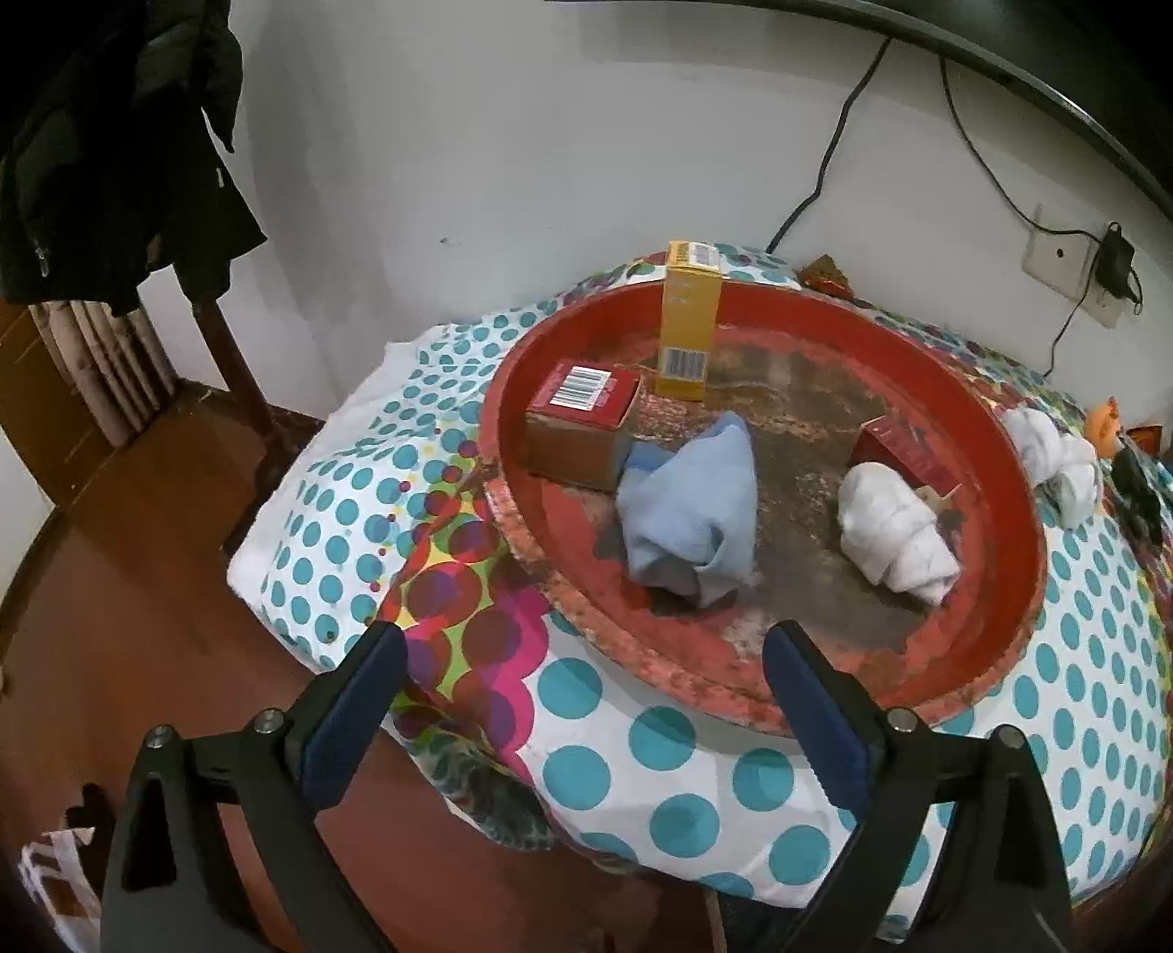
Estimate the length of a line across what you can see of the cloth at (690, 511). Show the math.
Real size ≈ 6.5 cm
Opposite edges: (679, 450), (707, 605)
Apparent size = √((707 - 679)² + (605 - 450)²) = 158 px
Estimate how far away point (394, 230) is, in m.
0.575
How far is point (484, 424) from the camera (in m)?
0.203
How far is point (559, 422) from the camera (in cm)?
19.6
